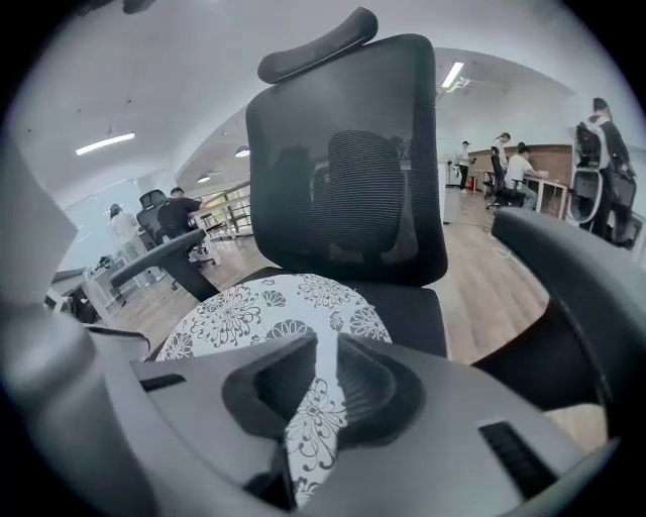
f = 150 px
Q: Determine whether the surface at [238, 268] is positioned at a distance of less than 300 cm from the camera. Yes or no?
A: Yes.
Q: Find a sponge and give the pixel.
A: No sponge visible.
Q: the surface at [424, 338] further from lens than the surface at [247, 225]
Yes or no?
A: No.
Q: How far does the chair at [348, 172] lie from the point of view of this shot (centimeters)?
A: Approx. 25.8 cm.
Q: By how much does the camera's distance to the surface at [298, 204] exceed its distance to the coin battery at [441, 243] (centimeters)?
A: Coin battery not found.
